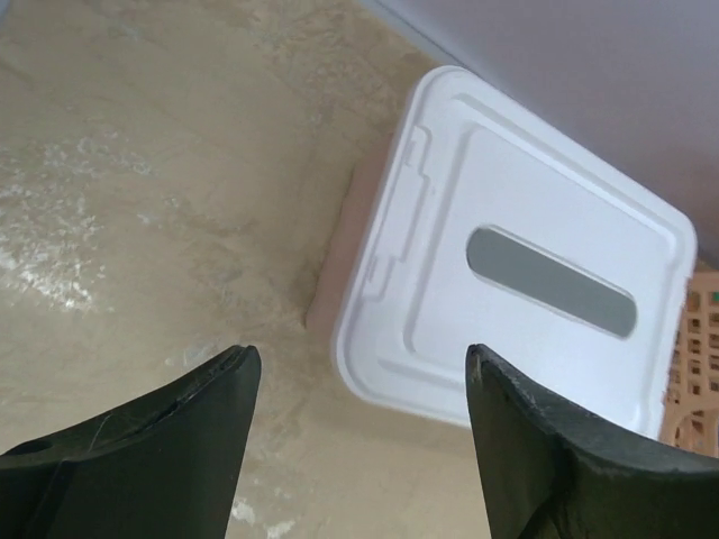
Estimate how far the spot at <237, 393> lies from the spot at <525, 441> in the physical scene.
0.074m
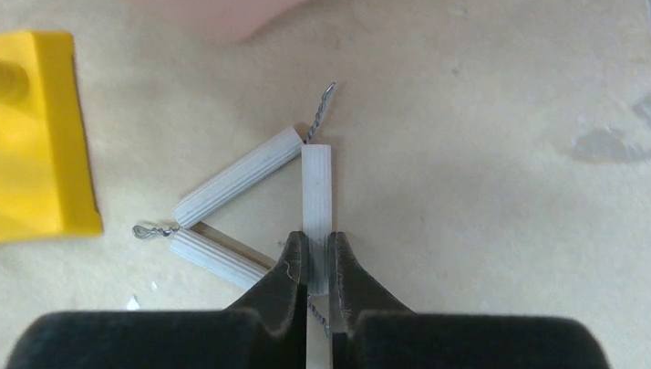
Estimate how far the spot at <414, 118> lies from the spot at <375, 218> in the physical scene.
0.041m
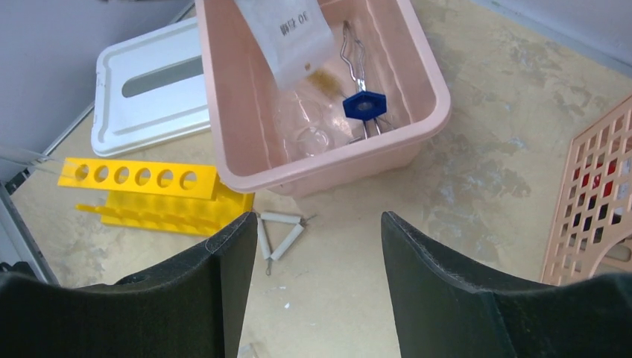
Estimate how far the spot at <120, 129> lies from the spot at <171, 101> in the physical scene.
0.098m
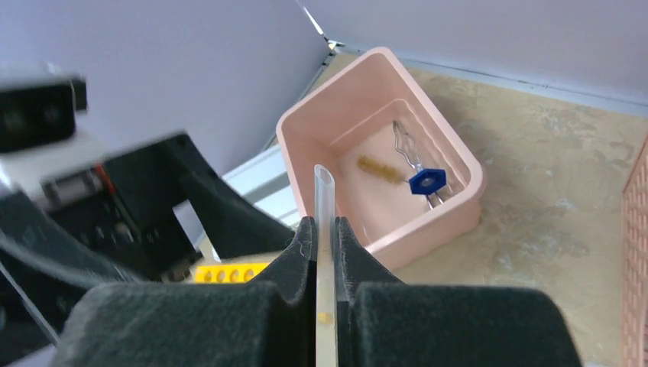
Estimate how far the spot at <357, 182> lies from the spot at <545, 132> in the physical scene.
0.290m
